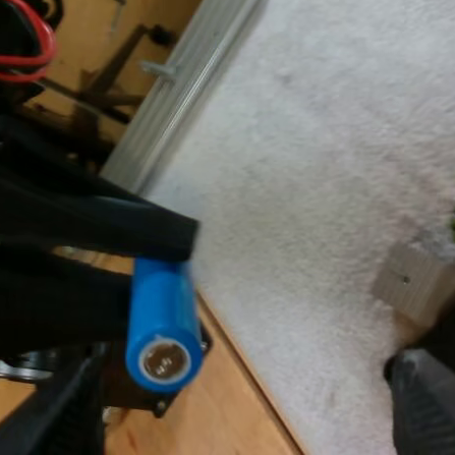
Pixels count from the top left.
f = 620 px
**Question:** I'm about to grab the blue cylinder. How wide is it?
**Answer:** 0.7 inches

**Question:** how far away is the blue cylinder from the camera in this shot
**Answer:** 6.0 inches

